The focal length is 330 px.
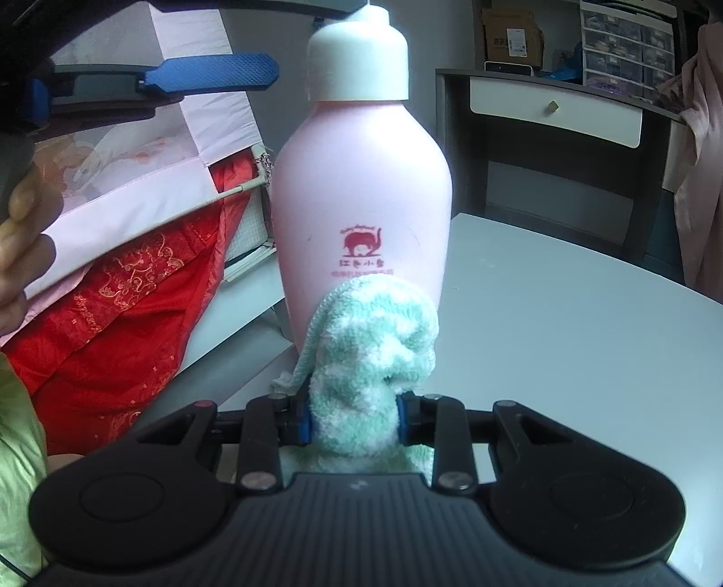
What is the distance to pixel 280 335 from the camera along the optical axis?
1.01 meters

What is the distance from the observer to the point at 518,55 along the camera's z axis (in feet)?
3.31

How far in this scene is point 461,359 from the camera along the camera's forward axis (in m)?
0.23

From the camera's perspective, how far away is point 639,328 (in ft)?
0.74

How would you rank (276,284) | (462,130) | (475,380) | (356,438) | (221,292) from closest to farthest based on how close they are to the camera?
(356,438)
(475,380)
(221,292)
(276,284)
(462,130)

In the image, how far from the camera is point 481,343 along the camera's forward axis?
0.24m

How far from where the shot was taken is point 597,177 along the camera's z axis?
46.11 inches

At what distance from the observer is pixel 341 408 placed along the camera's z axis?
0.331 ft

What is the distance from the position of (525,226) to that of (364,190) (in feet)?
5.67

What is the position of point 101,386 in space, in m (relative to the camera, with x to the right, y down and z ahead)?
(-0.486, 0.161, 0.486)

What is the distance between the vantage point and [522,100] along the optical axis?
2.693 ft

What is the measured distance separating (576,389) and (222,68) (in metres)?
0.27

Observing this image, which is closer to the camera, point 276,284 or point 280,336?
point 276,284

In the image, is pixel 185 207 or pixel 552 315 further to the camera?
pixel 185 207

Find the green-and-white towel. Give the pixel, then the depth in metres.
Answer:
(370,361), 0.100 metres

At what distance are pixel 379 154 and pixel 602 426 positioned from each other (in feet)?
0.67

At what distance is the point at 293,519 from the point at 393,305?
76mm

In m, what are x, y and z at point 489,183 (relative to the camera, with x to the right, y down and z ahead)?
(0.686, -0.618, 1.582)
